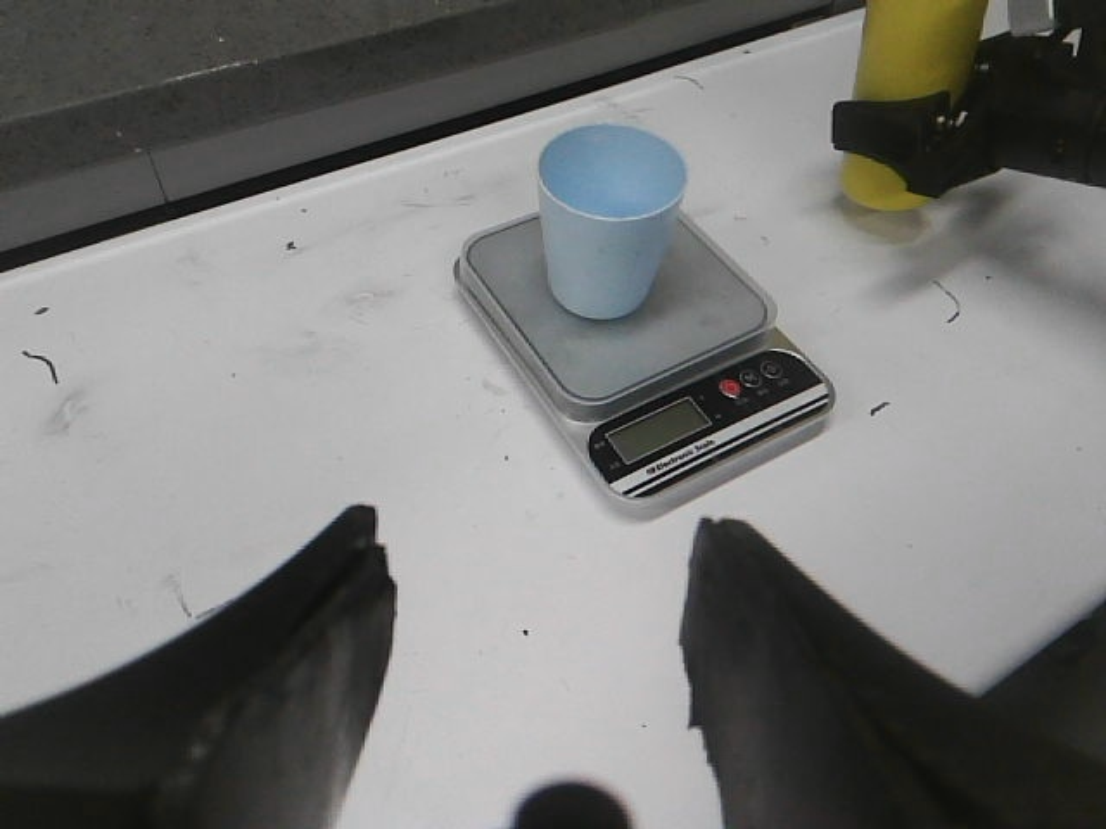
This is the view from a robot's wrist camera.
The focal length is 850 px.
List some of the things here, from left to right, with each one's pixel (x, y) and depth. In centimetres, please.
light blue cup: [610, 196], 46.2 cm
silver digital kitchen scale: [671, 399], 45.3 cm

